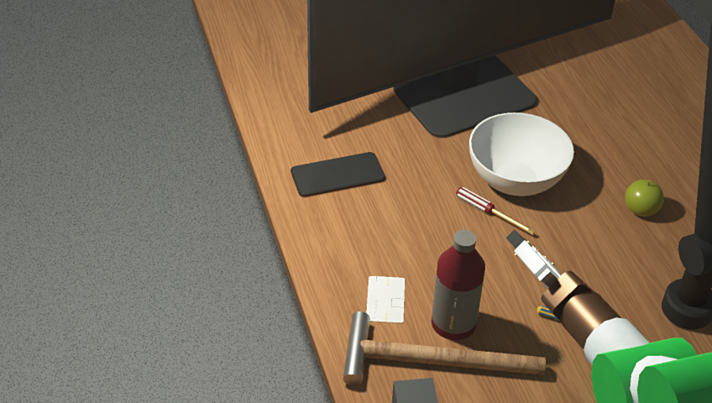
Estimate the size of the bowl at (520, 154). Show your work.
Real size ≈ 16.5 cm
Endpoints: (470, 154), (573, 154)
Apparent size = 573 − 470 = 103 px
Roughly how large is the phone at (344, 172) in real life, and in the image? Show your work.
Real size ≈ 14.5 cm
Endpoints: (295, 182), (380, 165)
Apparent size = √((380 − 295)² + (182 − 165)²) = 87 px
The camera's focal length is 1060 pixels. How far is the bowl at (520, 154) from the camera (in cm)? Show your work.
Distance from the camera = focal length × real size / apparent size = 1060 × 16.5 / 103 = 169.8 cm
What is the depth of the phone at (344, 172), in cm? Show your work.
Distance from the camera = focal length × real size / apparent size = 1060 × 14.5 / 87 = 176.7 cm
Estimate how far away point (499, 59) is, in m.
1.970
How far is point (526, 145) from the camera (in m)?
1.782
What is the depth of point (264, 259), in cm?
251.5
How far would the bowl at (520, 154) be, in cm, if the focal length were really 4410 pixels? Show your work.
Distance from the camera = focal length × real size / apparent size = 4410 × 16.5 / 103 = 706.5 cm
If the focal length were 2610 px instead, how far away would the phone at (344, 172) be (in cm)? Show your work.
Distance from the camera = focal length × real size / apparent size = 2610 × 14.5 / 87 = 435.0 cm
